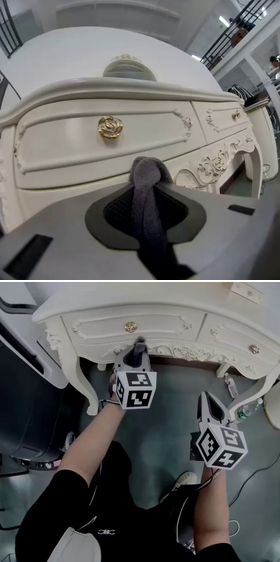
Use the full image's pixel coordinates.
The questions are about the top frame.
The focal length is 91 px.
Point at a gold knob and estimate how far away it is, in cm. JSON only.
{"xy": [110, 127], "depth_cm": 10.4}
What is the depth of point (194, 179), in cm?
14.4
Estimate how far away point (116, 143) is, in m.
0.120
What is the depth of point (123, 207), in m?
0.073
